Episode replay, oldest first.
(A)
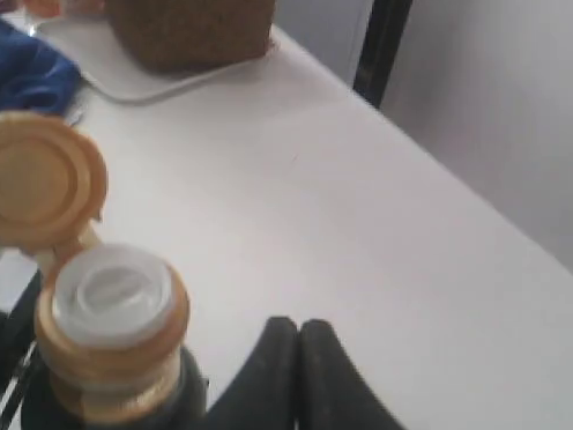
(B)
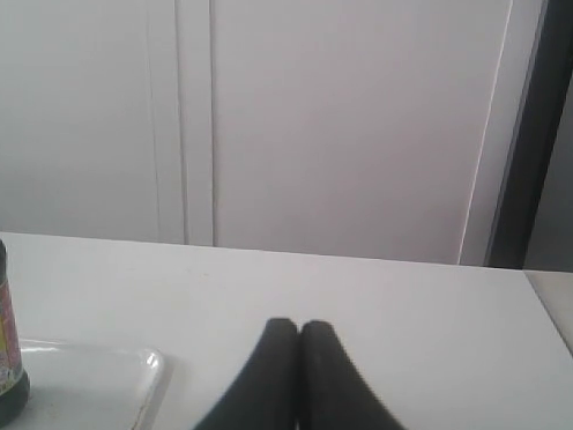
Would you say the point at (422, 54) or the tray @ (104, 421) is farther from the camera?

the point at (422, 54)

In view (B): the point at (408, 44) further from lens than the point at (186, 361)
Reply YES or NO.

YES

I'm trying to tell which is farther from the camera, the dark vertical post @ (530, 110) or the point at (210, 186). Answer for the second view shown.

the point at (210, 186)

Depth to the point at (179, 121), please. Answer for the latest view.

1130 mm

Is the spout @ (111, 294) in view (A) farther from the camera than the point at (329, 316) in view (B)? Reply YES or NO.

NO

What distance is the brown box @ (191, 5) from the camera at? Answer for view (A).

600 mm

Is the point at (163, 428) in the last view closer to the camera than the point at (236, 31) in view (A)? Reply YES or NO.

YES

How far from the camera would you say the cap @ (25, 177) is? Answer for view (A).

157 mm

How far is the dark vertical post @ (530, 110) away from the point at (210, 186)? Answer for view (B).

629 mm

